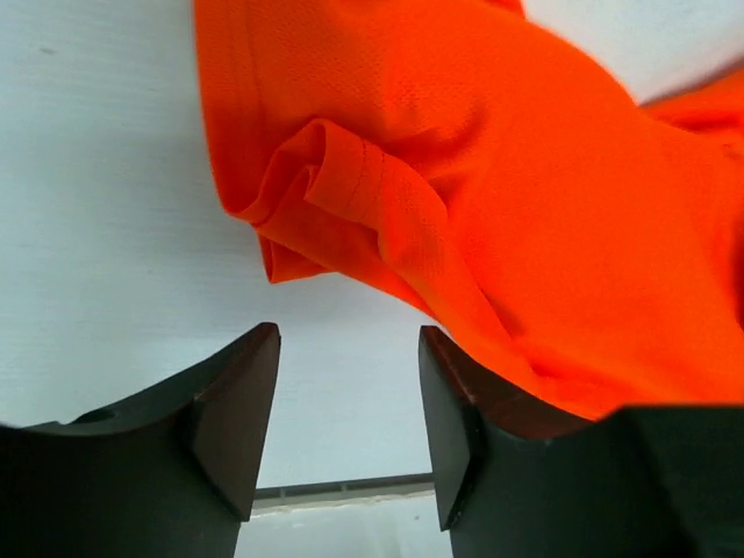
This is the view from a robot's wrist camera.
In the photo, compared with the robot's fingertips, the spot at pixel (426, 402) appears lower.
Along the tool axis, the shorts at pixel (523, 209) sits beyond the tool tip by 64 mm.
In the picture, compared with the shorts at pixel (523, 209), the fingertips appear lower.
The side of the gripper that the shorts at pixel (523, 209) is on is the right.
